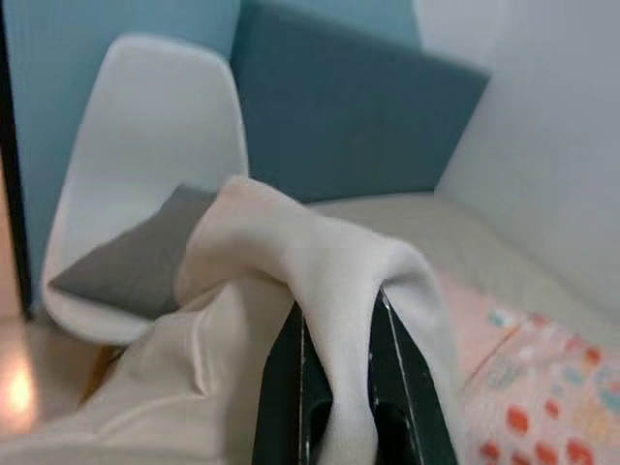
### Is pixel (404, 424) farther from the camera than pixel (299, 296)? Reply YES or NO.
NO.

### For this image, determine the depth of pixel (251, 115). I need it in centimetres. Don't use digits.
Eighty-seven centimetres.

### Order pixel (295, 257) and pixel (77, 286) by distance to the camera: which is closest?
Pixel (295, 257).

### In this picture, how far from the camera is pixel (509, 360) in centimetres? Don't use digits.
Fifty-nine centimetres.

### From where this photo was taken, how far away is pixel (100, 78) in centimetres? Don't use digits.
Seventy centimetres.

### How much is the distance from pixel (100, 78) to pixel (251, 115) in centimetres? Don't use digits.
Thirty centimetres.

